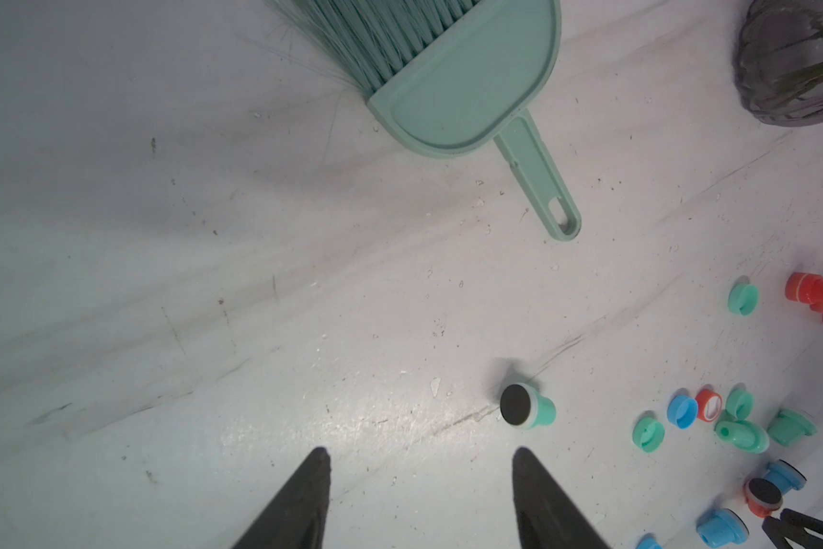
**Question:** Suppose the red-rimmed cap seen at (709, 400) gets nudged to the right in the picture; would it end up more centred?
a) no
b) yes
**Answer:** a

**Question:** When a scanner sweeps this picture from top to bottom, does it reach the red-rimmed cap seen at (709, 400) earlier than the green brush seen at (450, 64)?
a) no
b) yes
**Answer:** a

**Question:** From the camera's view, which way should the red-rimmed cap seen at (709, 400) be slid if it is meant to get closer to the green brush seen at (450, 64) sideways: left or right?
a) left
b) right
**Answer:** a

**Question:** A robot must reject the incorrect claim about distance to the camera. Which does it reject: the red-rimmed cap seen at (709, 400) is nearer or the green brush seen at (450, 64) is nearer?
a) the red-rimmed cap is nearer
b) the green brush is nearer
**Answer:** a

